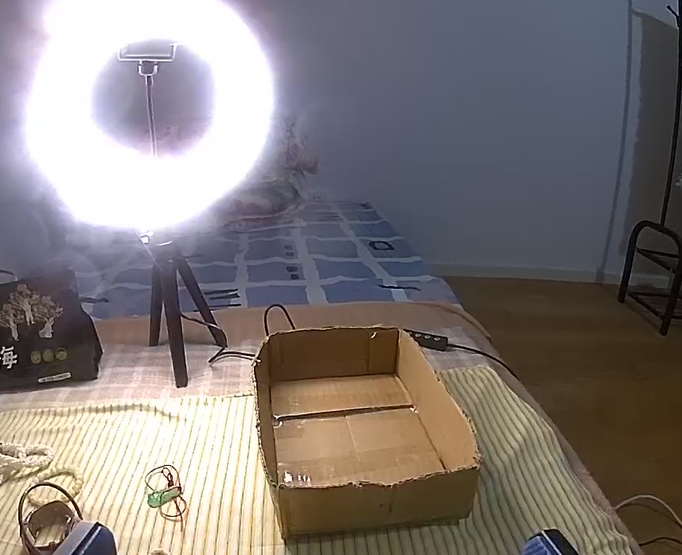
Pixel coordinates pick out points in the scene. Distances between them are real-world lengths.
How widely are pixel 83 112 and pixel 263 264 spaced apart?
0.62 meters

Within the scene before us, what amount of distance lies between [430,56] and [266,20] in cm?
61.8

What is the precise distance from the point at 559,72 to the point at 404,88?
2.245 ft

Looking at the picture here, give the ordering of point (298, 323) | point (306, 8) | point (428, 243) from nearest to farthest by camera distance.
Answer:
1. point (298, 323)
2. point (306, 8)
3. point (428, 243)

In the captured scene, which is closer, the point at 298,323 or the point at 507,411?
the point at 507,411

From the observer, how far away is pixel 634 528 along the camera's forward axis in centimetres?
72.7

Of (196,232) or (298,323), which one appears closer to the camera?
(298,323)

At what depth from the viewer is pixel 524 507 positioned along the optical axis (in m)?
0.38

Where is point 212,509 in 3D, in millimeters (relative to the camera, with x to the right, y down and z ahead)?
(-109, 194, 372)

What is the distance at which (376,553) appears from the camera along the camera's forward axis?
33.4 cm

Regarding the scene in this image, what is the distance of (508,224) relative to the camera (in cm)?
200.7

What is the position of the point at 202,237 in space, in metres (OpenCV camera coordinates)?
(-0.369, -0.116, 1.287)

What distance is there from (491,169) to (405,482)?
1793 mm

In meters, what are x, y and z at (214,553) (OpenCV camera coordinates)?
(-0.099, 0.212, 0.329)

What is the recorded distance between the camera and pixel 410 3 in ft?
5.45

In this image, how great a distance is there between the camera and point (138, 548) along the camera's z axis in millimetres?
324

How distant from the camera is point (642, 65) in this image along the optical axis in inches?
70.96

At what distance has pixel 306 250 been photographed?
3.883ft

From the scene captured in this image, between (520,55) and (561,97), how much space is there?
0.25 m

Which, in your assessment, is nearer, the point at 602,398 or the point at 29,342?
the point at 29,342

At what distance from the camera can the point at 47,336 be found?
54.5cm

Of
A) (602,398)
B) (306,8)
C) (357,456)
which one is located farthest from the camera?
(306,8)

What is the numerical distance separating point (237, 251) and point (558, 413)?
2.934 ft
